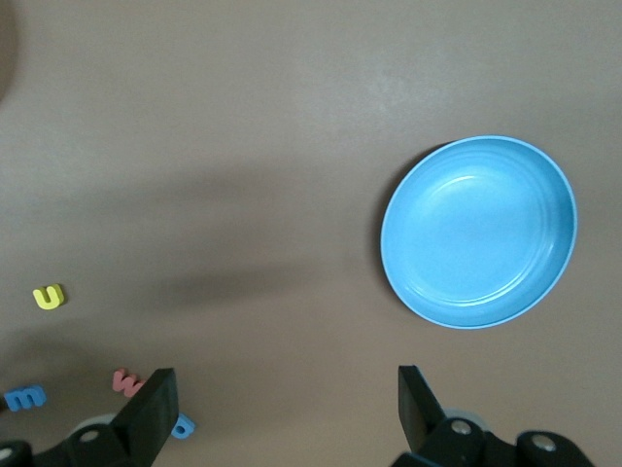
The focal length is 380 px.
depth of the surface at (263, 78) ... 0.351m
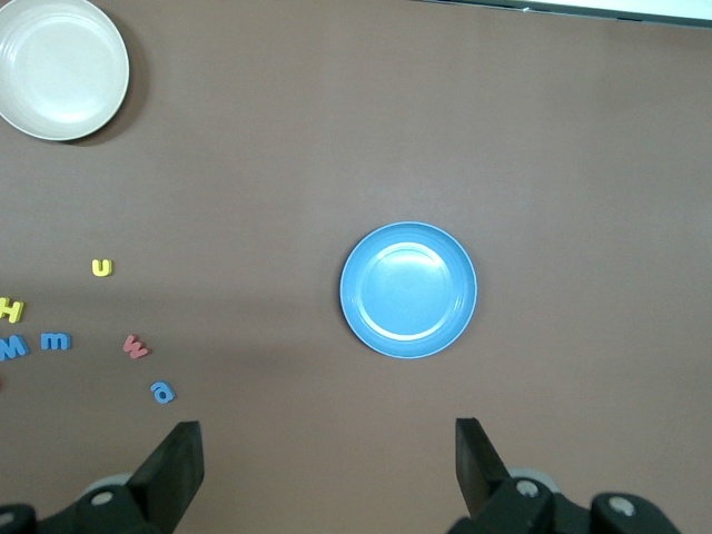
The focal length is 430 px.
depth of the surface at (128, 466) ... 0.639m
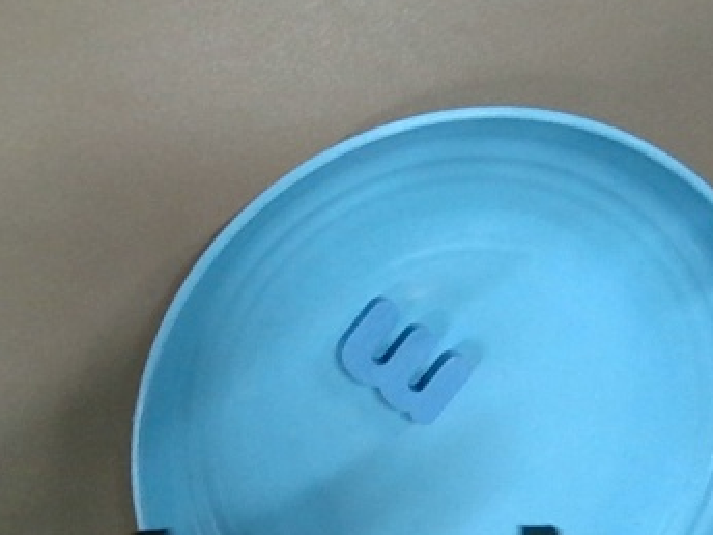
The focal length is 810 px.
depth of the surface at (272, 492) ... 0.241m
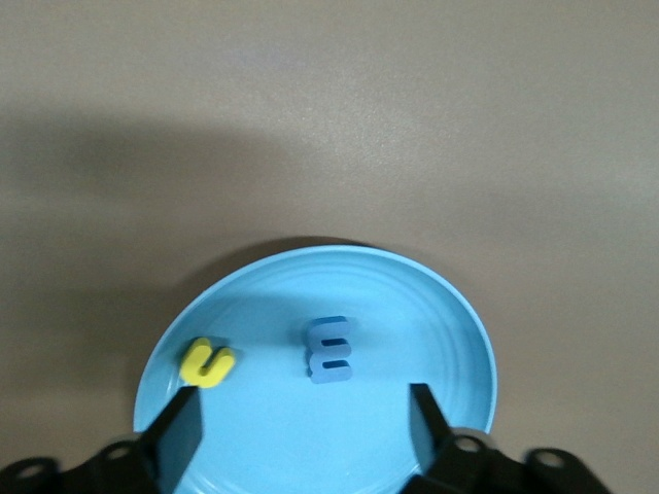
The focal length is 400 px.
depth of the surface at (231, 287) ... 0.193m
